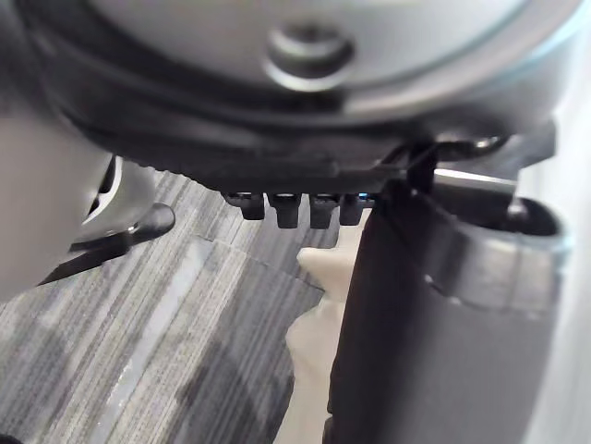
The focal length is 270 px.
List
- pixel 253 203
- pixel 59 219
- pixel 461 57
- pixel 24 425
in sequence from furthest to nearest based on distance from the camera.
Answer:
pixel 24 425 > pixel 59 219 > pixel 253 203 > pixel 461 57

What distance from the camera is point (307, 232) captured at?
68.4 cm

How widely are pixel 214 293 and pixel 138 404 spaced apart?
251 millimetres

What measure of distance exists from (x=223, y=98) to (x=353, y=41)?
0.023 m

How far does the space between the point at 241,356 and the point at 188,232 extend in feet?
0.969

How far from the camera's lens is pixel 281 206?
0.121 m

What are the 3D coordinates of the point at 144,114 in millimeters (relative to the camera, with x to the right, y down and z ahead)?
(-31, -23, 52)

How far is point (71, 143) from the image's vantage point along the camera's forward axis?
0.356 ft

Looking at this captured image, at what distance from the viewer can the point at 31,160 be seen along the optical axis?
0.101 meters

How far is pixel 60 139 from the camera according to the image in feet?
0.337

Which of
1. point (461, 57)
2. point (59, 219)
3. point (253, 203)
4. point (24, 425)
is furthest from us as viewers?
point (24, 425)

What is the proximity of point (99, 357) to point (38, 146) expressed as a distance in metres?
0.587

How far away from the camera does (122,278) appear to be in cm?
55.0

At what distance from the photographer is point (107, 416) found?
1.714 feet

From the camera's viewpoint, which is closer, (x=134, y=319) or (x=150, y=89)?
(x=150, y=89)

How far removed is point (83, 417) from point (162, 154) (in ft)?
2.278

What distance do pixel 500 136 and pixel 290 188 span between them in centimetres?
5.1

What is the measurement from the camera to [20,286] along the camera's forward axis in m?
0.147

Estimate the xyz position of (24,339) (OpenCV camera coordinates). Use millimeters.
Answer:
(-516, 186, 491)

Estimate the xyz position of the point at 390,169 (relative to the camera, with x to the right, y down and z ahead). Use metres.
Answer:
(0.018, -0.015, 0.061)

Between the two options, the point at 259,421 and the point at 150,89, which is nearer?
the point at 150,89

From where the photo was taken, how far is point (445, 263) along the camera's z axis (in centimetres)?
4.6

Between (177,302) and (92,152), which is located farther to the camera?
(177,302)
